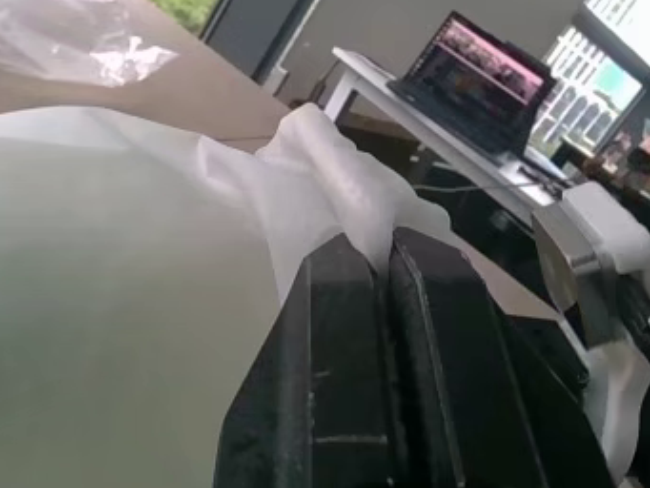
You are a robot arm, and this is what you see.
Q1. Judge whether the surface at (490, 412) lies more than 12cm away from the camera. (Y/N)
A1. N.

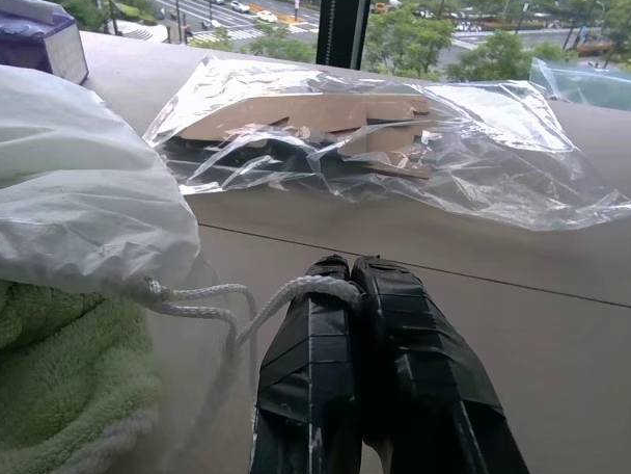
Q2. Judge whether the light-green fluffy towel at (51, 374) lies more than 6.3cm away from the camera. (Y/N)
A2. Y.

